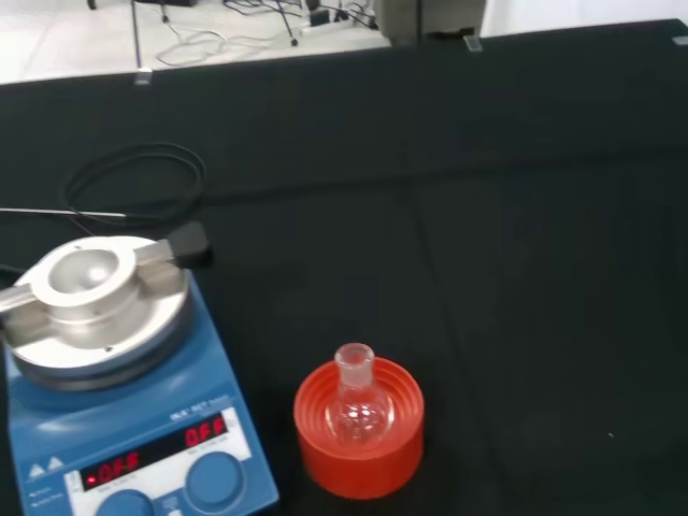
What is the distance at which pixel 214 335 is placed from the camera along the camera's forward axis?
1.724ft

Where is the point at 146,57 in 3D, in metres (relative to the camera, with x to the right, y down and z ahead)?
(-0.803, -0.809, 2.653)

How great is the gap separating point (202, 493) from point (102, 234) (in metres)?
0.366

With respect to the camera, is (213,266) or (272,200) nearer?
(213,266)

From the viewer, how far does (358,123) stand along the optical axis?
0.858 meters

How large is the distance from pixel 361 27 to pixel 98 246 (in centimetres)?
247.0

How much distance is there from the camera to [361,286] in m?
0.638

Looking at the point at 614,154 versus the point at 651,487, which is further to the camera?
the point at 614,154

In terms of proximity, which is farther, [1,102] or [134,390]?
[1,102]

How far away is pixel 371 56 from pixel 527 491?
706 millimetres

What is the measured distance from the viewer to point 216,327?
60.8 centimetres

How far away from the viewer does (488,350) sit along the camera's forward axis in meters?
0.574

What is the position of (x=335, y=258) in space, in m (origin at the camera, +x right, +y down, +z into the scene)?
(-0.012, 0.000, 0.669)

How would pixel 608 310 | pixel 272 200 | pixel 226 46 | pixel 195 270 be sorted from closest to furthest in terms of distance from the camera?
pixel 608 310, pixel 195 270, pixel 272 200, pixel 226 46

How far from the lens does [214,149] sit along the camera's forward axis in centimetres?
82.4

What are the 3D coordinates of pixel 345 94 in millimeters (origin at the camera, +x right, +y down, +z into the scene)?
(-2, -229, 913)

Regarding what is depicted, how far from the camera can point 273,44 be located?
269.9cm

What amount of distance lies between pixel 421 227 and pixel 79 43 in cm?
253.8

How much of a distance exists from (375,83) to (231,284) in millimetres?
424

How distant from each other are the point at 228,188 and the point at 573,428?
45.4cm

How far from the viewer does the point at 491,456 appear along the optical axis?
50.1 cm

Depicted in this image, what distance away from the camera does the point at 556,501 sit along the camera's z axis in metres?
0.474

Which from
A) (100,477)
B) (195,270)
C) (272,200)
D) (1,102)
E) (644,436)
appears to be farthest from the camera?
(1,102)
